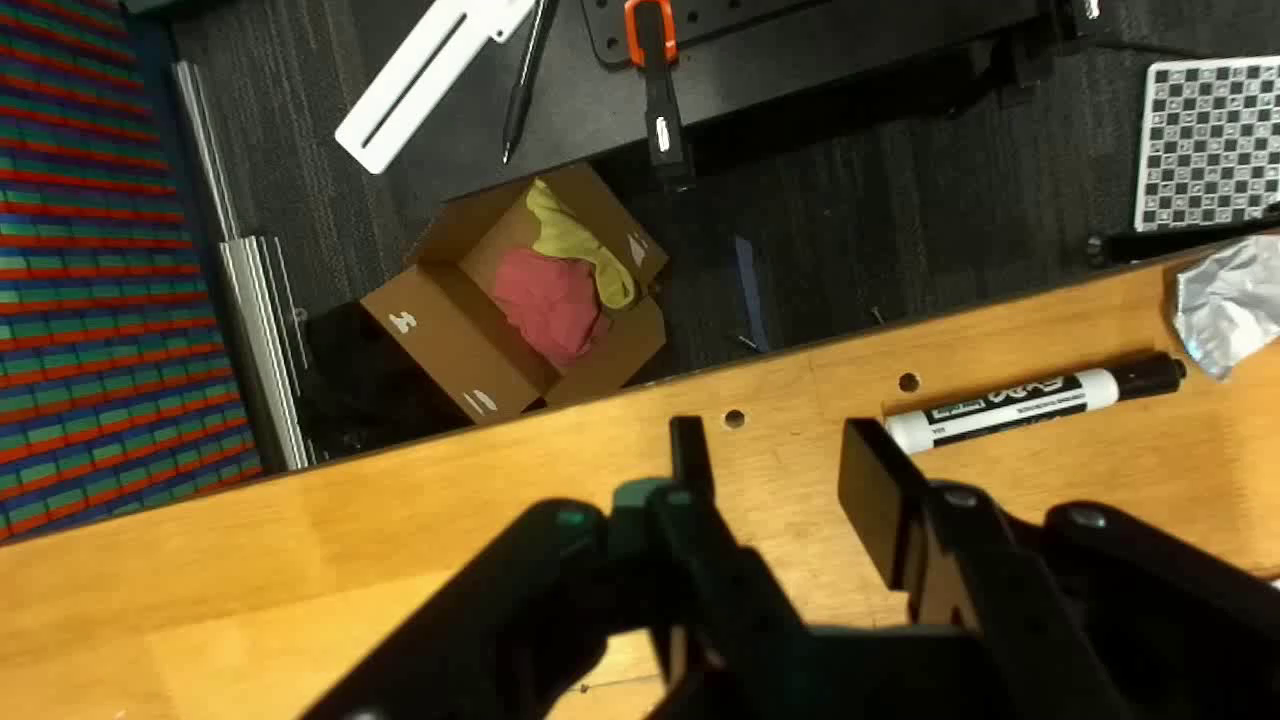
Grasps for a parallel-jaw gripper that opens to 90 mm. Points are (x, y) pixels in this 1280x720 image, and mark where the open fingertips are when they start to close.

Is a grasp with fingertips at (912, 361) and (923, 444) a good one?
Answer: No

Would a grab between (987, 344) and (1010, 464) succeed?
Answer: Yes

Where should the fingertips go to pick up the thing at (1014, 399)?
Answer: [[1024, 354], [1043, 437]]

